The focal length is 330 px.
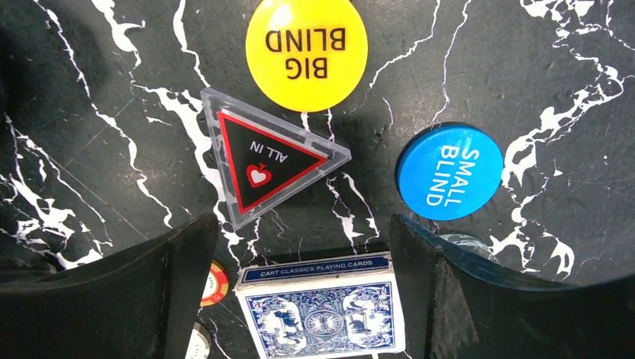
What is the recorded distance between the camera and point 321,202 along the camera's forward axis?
0.171 meters

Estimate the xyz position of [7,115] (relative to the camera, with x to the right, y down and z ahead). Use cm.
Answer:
(-14.6, -3.2, 15.1)

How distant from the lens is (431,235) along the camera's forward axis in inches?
4.48

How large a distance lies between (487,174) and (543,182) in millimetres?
35

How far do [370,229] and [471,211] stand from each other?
53 mm

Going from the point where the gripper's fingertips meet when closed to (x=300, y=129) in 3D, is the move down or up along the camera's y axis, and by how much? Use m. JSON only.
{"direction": "up", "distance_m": 0.043}

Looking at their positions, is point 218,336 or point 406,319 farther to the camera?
point 218,336

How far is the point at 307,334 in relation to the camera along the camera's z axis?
0.190 m

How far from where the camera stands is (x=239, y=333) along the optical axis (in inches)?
8.59

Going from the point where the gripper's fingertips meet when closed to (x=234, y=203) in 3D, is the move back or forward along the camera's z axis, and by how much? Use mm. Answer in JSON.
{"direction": "forward", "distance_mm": 21}

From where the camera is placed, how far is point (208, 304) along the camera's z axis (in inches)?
7.91

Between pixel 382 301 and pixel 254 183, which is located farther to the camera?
pixel 382 301

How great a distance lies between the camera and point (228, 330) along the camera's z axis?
21.7 centimetres

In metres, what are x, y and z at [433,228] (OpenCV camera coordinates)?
(0.063, 0.025, 0.178)

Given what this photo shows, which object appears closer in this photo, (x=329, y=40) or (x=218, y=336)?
(x=329, y=40)

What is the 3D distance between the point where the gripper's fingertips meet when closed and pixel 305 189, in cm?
2.3

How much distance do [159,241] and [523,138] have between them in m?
0.163

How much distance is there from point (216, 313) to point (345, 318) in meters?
0.086

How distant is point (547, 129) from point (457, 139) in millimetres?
45

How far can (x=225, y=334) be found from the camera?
0.219m

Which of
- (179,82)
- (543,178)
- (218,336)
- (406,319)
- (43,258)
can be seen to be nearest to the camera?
(406,319)

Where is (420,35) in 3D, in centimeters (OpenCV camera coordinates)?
(4.3, -6.1, 13.4)

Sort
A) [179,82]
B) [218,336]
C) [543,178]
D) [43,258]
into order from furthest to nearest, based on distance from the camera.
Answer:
[218,336]
[43,258]
[543,178]
[179,82]

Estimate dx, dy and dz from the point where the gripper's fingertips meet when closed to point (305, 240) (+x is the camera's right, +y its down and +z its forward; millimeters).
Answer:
(1, 15, 33)

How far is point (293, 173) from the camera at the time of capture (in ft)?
0.501

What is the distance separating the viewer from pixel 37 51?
0.138 metres

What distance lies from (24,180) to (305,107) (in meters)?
0.152
